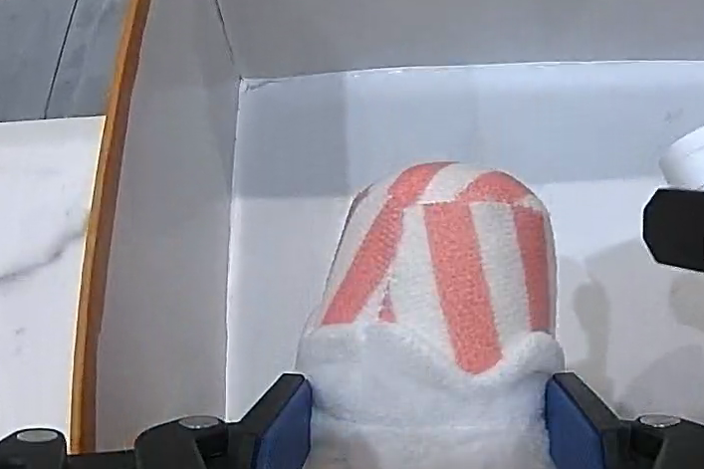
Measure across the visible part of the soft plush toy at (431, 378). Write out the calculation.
Actual size ≈ 4.9 cm
Edge pixels: (300, 373), (546, 383)
Apparent size = √((546 - 300)² + (383 - 373)²) = 246 px
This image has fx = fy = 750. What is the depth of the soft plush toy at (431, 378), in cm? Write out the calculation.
Distance from the camera = focal length · actual size / apparent size = 750 · 4.9 / 246 = 14.9 cm
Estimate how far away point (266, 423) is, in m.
0.116
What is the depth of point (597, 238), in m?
0.269
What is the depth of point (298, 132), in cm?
28.6
